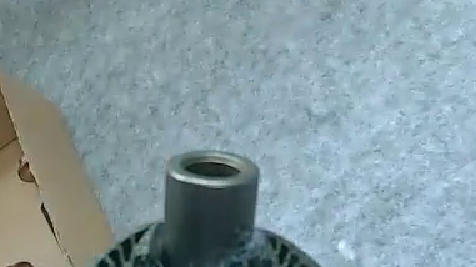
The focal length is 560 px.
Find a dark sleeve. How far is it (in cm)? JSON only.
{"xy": [210, 197], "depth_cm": 10.7}
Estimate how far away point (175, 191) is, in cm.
11.0
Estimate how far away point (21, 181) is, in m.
0.324
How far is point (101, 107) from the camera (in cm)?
32.1
